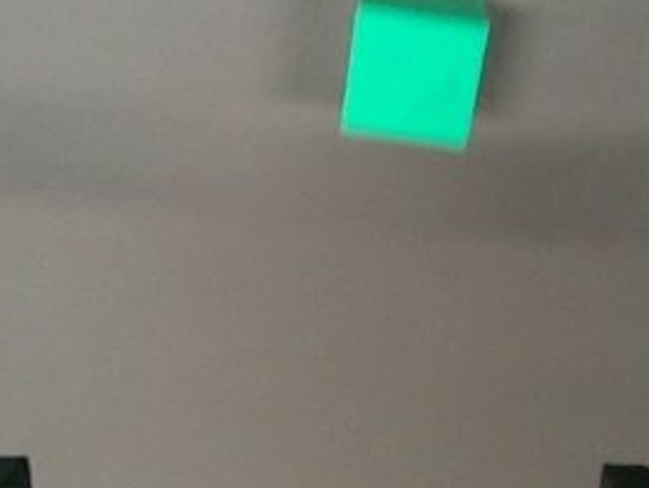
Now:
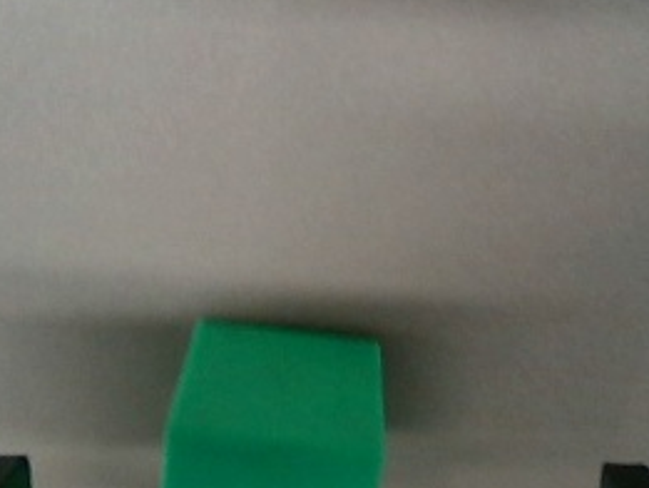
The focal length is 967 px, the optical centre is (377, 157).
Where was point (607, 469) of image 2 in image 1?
on the gripper
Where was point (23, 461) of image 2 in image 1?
on the gripper
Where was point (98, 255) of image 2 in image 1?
out of view
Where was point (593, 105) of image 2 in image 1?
out of view
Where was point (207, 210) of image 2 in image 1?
out of view
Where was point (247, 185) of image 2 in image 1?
out of view
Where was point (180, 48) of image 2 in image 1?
out of view
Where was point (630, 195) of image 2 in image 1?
out of view
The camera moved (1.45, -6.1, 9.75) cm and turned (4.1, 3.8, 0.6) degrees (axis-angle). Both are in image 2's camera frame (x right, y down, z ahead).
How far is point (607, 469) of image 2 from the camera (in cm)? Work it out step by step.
In image 1: it moves with the camera, so can't triangulate
Depth ~ 14.5 cm
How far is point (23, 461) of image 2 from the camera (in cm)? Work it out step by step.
In image 1: it moves with the camera, so can't triangulate
Depth ~ 15.0 cm
